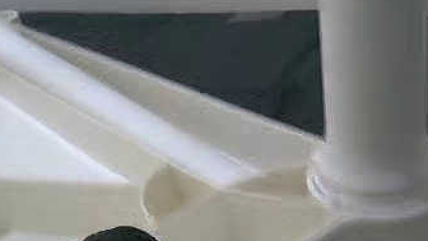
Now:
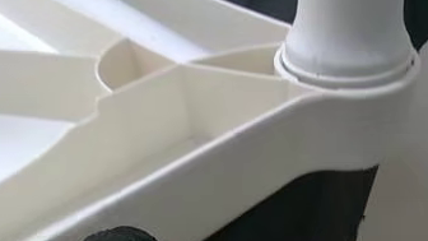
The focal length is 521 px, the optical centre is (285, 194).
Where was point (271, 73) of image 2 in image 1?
[306, 195]
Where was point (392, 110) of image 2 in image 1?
[424, 226]
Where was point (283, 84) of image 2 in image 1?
[318, 209]
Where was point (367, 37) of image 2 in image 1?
[394, 162]
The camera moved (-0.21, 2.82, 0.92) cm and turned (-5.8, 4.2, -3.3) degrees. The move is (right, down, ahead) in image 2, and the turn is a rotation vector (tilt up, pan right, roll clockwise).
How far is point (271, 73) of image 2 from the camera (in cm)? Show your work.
Match in image 1: (306, 195)
Lens distortion: small
With the camera's turn undone = (306, 195) rotated by (5.8, -4.2, 3.3) degrees = (269, 142)
Disparity in y = 142 − 73 = 69 px
Pixels from centre = 142 − 194 = -52 px
Depth = (focal length × move down − pixels from centre × move ahead) ÷ disparity = (521 × 2.82 − (-52) × 0.92) ÷ 69 = (1469.22 − (-47.84)) ÷ 69 = 1517.06 ÷ 69 = 22.0 cm
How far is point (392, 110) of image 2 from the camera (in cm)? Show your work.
Match in image 1: (424, 226)
Lens distortion: small
With the camera's turn undone = (424, 226) rotated by (5.8, -4.2, 3.3) degrees = (383, 180)
Disparity in y = 180 − 110 = 70 px
Pixels from centre = 180 − 194 = -14 px
Depth = (focal length × move down − pixels from centre × move ahead) ÷ disparity = (521 × 2.82 − (-14) × 0.92) ÷ 70 = (1469.22 − (-12.88)) ÷ 70 = 1482.1 ÷ 70 = 21.2 cm
